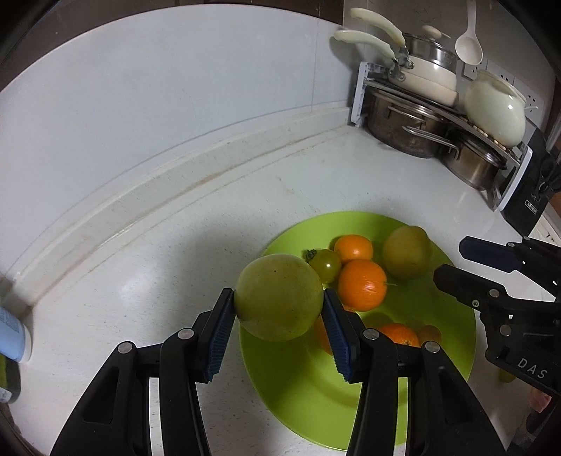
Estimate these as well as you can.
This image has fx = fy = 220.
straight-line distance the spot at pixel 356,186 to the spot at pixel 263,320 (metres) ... 0.248
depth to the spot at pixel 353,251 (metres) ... 0.173
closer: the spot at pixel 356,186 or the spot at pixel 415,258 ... spot at pixel 415,258
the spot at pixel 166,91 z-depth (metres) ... 0.177
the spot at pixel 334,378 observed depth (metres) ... 0.129
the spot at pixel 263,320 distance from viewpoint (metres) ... 0.096
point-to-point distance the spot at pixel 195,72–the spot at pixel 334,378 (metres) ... 0.333
